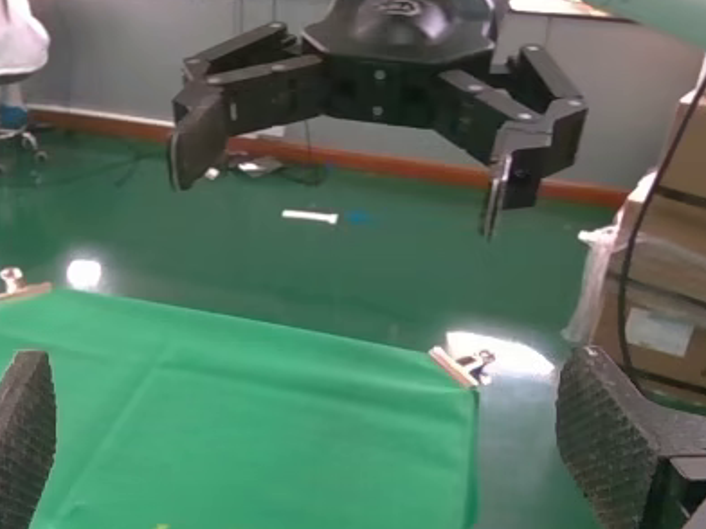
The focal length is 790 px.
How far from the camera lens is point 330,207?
10.899 feet

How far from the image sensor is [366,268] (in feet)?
9.40

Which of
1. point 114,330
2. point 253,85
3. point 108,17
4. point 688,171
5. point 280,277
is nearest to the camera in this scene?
point 253,85

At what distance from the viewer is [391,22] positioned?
344 mm

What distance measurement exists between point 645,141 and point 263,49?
10.244ft

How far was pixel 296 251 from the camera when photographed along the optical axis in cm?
296.2

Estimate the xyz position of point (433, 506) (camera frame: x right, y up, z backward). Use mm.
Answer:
(72, -221, -712)

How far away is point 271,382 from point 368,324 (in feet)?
5.59

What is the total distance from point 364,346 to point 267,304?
1.71 meters

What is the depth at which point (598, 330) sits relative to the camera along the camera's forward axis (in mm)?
2284

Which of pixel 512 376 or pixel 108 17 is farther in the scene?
pixel 108 17

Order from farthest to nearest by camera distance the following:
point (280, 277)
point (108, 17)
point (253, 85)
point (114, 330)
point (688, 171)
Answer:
point (108, 17) → point (280, 277) → point (688, 171) → point (114, 330) → point (253, 85)

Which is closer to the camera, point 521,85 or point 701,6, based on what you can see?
point 521,85

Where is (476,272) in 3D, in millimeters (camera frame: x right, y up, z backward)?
(433, -35, -2905)

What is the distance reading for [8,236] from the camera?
289.8 centimetres

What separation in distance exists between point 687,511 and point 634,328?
7.249ft

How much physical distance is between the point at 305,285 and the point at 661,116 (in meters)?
1.52

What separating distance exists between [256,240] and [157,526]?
2399mm

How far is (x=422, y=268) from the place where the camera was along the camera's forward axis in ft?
9.50

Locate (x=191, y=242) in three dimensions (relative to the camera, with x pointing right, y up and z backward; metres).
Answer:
(-0.620, 0.084, -2.963)

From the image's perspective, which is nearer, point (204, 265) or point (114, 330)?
point (114, 330)

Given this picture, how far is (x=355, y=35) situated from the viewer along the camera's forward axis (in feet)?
1.12

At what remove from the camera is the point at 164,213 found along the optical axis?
3178 mm
